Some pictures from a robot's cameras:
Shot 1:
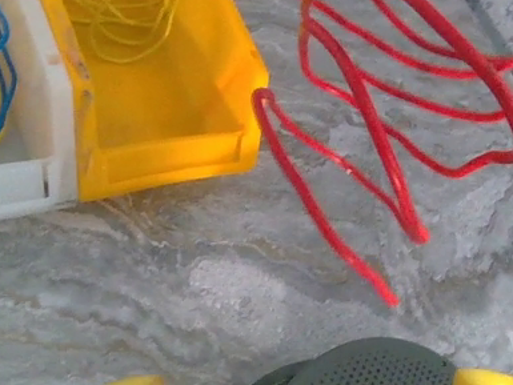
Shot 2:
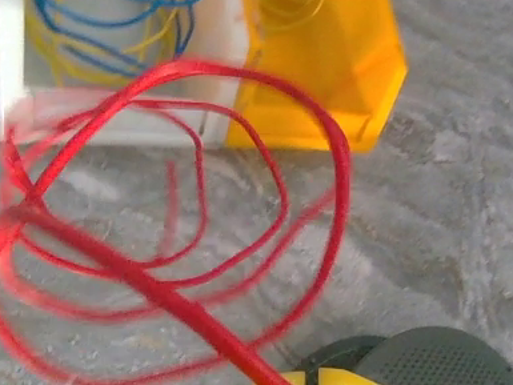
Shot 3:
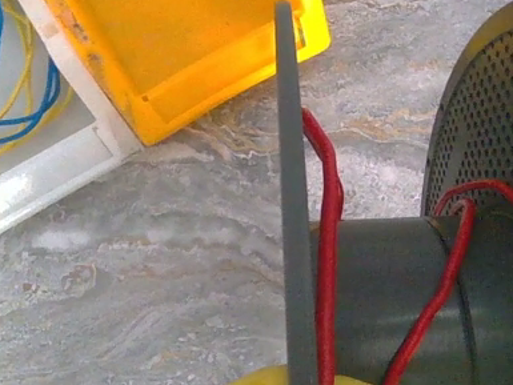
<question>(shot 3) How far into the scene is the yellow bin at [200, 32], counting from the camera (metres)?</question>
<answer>0.324 metres.</answer>
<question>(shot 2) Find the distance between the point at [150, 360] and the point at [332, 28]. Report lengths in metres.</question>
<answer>0.276 metres.</answer>
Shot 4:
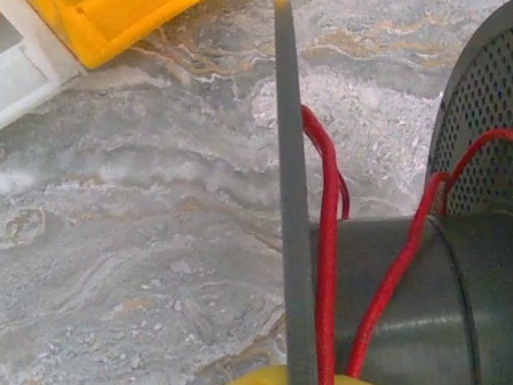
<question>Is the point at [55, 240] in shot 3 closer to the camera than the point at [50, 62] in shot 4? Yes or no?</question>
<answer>No.</answer>
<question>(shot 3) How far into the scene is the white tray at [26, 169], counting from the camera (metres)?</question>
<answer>0.279 metres.</answer>
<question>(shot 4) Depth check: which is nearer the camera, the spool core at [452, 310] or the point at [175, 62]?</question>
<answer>The spool core at [452, 310].</answer>
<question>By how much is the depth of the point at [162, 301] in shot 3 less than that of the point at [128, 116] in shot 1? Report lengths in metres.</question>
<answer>0.048 metres.</answer>
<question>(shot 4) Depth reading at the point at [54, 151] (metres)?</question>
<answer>0.284 metres.</answer>
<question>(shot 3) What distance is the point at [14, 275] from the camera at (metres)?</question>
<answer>0.318 metres.</answer>
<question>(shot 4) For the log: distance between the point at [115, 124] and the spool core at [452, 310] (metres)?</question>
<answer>0.216 metres.</answer>
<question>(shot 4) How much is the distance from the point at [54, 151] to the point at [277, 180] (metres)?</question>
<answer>0.119 metres.</answer>
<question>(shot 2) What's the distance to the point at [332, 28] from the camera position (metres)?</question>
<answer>0.407 metres.</answer>
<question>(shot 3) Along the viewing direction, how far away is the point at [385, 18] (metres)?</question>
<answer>0.326 metres.</answer>
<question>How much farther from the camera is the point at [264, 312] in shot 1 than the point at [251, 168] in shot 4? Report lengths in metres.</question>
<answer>0.063 metres.</answer>
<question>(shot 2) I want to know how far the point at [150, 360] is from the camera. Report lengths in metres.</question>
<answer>0.292 metres.</answer>
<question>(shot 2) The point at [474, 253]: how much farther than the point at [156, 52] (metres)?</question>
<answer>0.116 metres.</answer>
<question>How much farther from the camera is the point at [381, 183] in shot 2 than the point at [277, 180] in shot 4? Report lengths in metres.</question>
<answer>0.133 metres.</answer>
